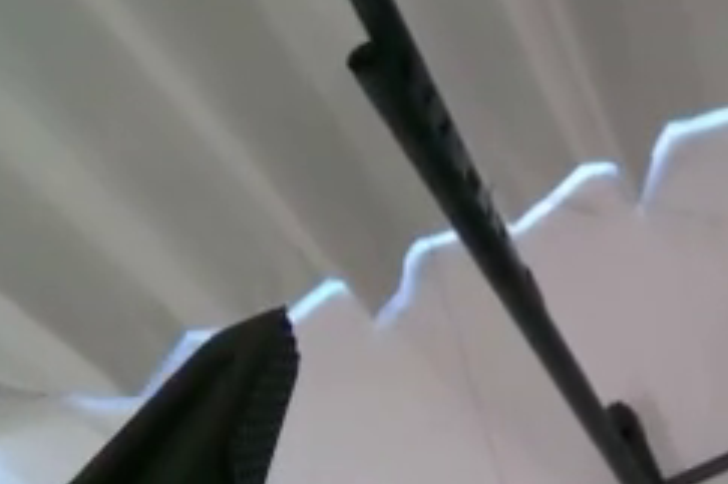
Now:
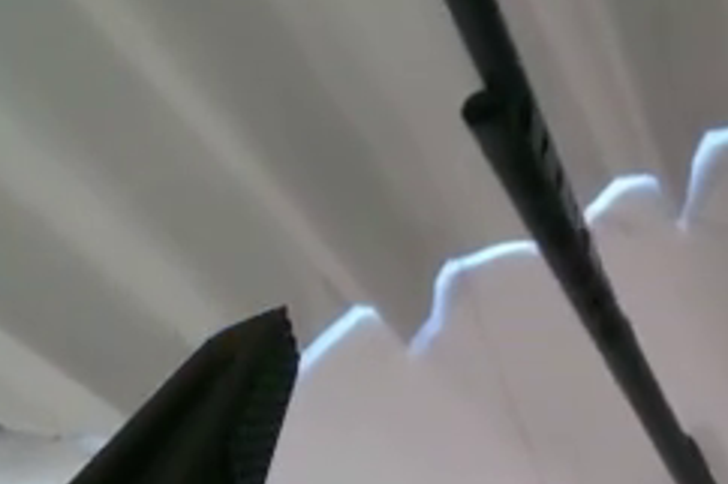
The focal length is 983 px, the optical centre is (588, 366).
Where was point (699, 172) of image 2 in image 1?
[659, 161]
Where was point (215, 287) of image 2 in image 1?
[192, 255]
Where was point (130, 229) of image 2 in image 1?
[112, 195]
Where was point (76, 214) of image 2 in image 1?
[61, 178]
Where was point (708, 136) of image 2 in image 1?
[669, 128]
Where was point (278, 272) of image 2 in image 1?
[252, 244]
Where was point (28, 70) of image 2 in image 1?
[16, 39]
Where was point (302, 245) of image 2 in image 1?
[273, 215]
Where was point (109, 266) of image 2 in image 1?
[92, 229]
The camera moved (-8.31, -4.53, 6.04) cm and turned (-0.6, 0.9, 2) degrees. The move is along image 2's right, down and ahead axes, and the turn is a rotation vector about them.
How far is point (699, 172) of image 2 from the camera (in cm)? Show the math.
Same point in image 1: (659, 161)
Lens distortion: small
Corrected for the turn = (659, 161) rotated by (0.6, -0.9, -2) degrees = (636, 148)
Shift in x = 636 - 699 = -63 px
Pixels from centre = 636 - 588 = 48 px
Depth = (focal length × move right - pixels from centre × move ahead) / shift = (983 × (-8.31) - 48 × 6.04) / (-63) = (-8168.73 - 289.92) / (-63) = -8458.65 / (-63) = 134.3 cm
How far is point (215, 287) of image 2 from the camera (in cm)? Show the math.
Same point in image 1: (192, 255)
Lens distortion: small
Corrected for the turn = (192, 255) rotated by (0.6, -0.9, -2) degrees = (170, 258)
Shift in x = 170 - 215 = -45 px
Pixels from centre = 170 - 588 = -418 px
Depth = (focal length × move right - pixels from centre × move ahead) / shift = (983 × (-8.31) - (-418) × 6.04) / (-45) = (-8168.73 - (-2524.72)) / (-45) = -5644.01 / (-45) = 125.4 cm
